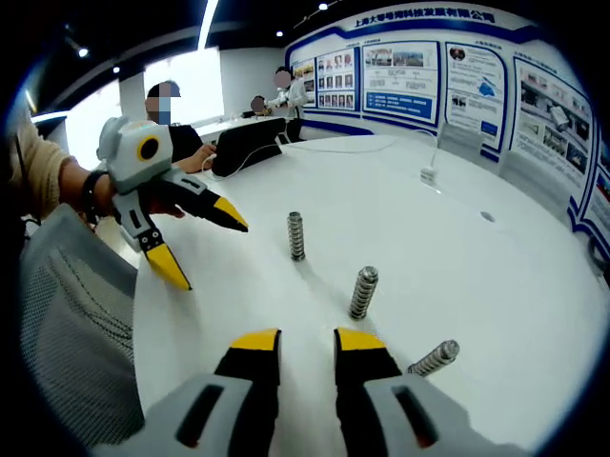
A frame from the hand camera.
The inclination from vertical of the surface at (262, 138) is 25 deg.
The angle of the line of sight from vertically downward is 54 deg.
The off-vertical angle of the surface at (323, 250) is 90 deg.
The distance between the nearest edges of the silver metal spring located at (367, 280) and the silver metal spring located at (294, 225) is 3.2 inches.
